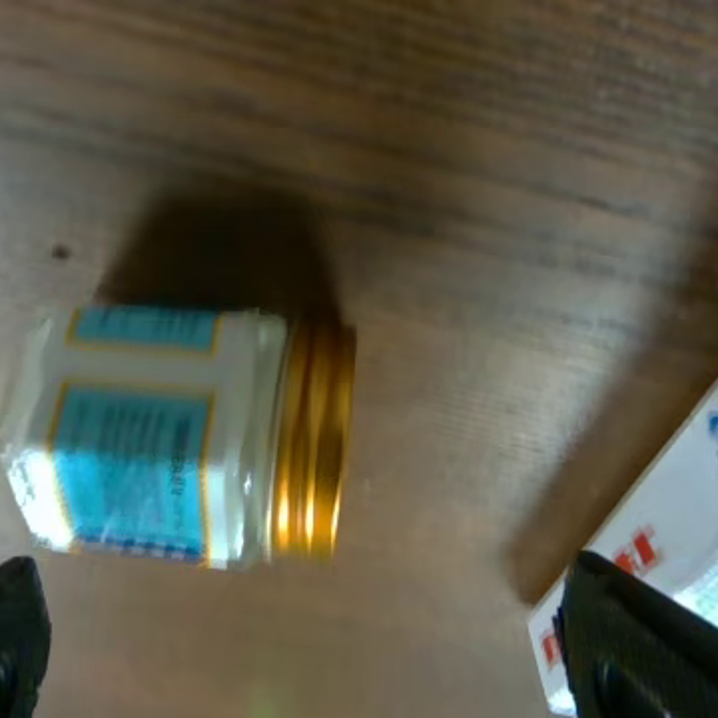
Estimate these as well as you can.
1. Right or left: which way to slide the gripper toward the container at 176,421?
Left.
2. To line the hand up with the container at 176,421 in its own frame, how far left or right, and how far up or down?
Left 0.7 inches / up 1.0 inches.
